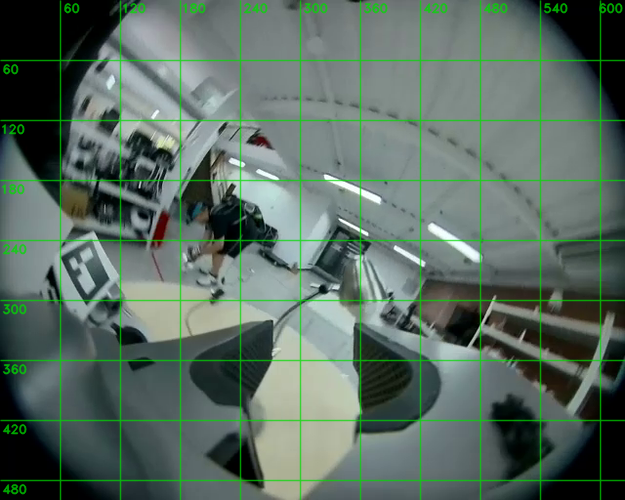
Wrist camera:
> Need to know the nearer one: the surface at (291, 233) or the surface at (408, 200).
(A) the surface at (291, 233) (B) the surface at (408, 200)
B
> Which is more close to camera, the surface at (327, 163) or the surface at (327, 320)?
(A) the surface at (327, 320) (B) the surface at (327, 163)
A
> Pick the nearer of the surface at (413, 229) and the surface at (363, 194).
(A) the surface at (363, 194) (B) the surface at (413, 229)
A
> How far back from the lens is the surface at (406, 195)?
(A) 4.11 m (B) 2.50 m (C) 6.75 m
B
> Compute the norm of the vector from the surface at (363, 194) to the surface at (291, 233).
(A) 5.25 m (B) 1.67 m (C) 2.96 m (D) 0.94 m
C
